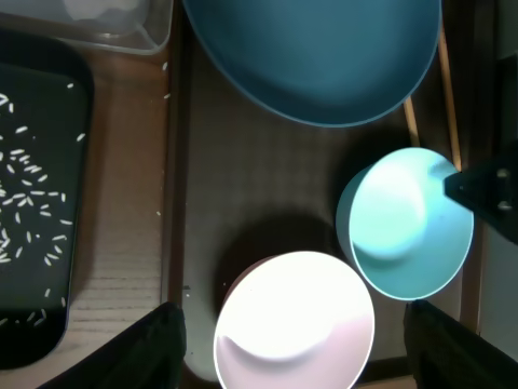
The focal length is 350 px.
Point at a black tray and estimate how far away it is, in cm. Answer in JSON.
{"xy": [33, 63], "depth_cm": 22.0}
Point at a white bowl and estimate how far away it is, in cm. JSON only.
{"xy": [295, 330], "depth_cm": 28.3}
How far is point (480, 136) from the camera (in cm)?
35.0
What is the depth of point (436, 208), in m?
0.313
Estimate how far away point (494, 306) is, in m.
0.347
